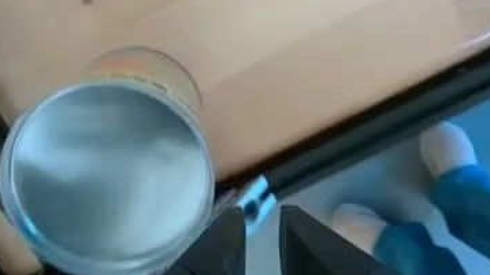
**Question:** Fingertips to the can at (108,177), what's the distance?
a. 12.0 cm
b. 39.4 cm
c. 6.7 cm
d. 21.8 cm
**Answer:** c

